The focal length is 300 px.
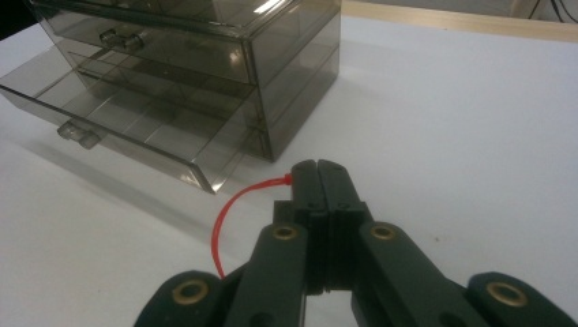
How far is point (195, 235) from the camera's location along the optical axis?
206 mm

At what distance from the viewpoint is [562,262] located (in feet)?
0.564

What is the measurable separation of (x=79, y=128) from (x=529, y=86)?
0.379m

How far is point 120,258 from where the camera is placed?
20.0cm

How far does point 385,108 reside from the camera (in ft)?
0.889

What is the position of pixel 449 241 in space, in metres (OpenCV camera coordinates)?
(0.101, 0.050, 0.186)

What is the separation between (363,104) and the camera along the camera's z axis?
0.277 meters

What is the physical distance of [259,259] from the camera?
0.062 meters

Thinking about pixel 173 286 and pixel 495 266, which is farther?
pixel 495 266

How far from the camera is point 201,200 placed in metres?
0.224

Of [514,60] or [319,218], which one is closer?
[319,218]

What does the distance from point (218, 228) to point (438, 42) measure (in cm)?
30.9

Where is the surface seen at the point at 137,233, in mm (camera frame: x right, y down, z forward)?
(-108, 50, 211)

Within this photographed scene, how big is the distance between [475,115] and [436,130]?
1.56 inches

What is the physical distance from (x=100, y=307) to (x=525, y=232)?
269mm

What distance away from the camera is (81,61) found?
28.0cm

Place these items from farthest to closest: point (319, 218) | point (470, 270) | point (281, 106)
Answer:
point (281, 106)
point (470, 270)
point (319, 218)

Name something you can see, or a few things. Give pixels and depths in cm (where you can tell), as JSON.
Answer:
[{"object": "box", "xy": [225, 48], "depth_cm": 17.4}, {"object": "band", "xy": [222, 213]}]
